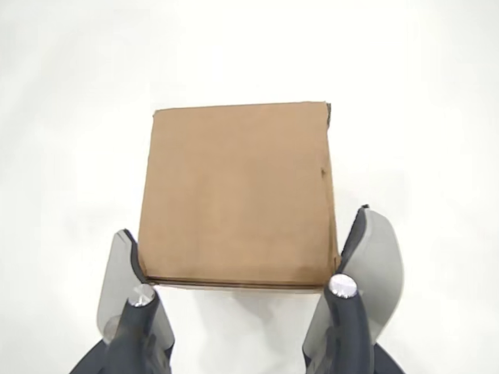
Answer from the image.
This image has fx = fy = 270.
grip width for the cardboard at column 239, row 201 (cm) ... 7.9
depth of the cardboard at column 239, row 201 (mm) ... 110
